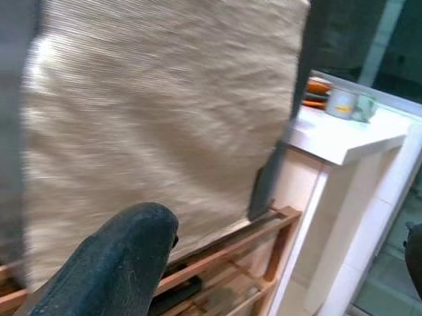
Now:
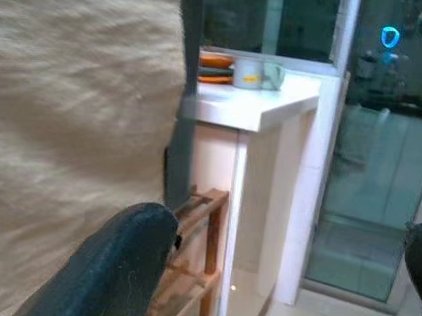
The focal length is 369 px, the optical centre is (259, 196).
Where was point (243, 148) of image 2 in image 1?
[324, 176]
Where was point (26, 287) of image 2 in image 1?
hidden
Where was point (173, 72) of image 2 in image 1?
[281, 109]
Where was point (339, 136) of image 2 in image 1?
[418, 176]
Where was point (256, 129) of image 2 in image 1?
[340, 163]
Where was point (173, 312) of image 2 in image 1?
[229, 307]
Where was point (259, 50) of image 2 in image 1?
[356, 78]
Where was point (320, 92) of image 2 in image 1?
[409, 131]
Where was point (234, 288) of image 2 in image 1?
[285, 298]
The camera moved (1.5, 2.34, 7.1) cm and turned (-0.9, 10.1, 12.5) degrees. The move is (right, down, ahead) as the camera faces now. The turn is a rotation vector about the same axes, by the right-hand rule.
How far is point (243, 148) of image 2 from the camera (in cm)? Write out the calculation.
Match in image 1: (324, 176)
Lens distortion: small
With the camera's turn undone = (324, 176) rotated by (0.9, -10.1, -12.5) degrees = (252, 164)
Parallax in y = 164 − 148 = 16 px
Pixels from centre = 164 − 196 = -32 px
Depth = (focal length × move down − pixels from centre × move ahead) / parallax = (369 × 2.34 − (-32) × 7.1) / 16 = (863.46 − (-227.2)) / 16 = 1090.66 / 16 = 68.2 cm
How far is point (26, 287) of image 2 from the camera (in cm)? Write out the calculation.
Match in image 1: hidden, so can't triangulate
Estimated depth ≈ 31.6 cm
